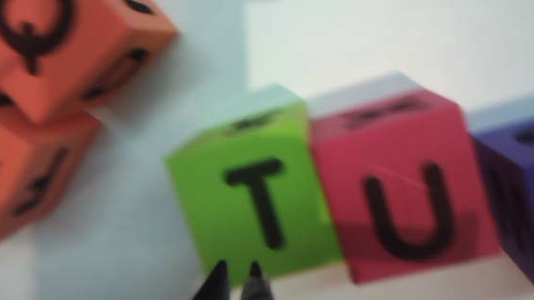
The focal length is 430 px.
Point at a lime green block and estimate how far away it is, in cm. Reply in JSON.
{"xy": [247, 183], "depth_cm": 14.7}
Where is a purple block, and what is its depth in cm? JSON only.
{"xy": [528, 156], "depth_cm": 14.1}
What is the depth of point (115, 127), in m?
0.201
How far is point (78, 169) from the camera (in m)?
0.206
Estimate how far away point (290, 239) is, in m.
0.147
